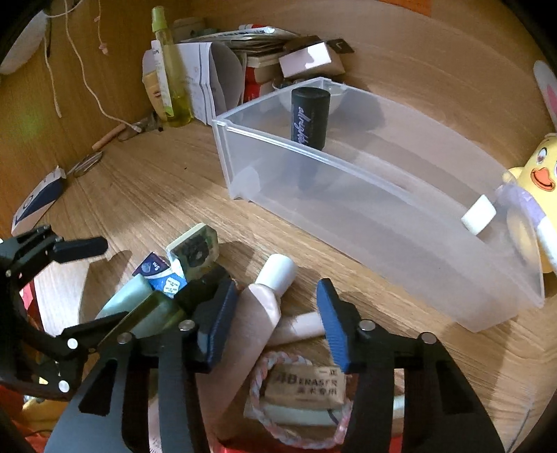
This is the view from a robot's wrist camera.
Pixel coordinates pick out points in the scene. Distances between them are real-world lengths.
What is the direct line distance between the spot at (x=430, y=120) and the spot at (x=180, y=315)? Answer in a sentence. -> The segment joining the spot at (x=430, y=120) and the spot at (x=180, y=315) has a length of 10.5 inches.
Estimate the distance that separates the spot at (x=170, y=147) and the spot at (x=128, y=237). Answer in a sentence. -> A straight line from the spot at (x=170, y=147) to the spot at (x=128, y=237) would be 6.0 inches long.
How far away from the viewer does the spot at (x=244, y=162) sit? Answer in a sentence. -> Along the camera's viewing axis, the spot at (x=244, y=162) is 5.8 inches out.
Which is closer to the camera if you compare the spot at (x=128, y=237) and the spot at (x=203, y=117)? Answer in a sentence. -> Comparing the spot at (x=128, y=237) with the spot at (x=203, y=117), the nearer to the camera is the spot at (x=128, y=237).
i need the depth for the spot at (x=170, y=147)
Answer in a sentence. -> Seen from the camera, the spot at (x=170, y=147) lies at a depth of 10.2 inches.
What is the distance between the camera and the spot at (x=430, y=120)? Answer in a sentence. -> The spot at (x=430, y=120) appears at a camera distance of 6.1 inches.
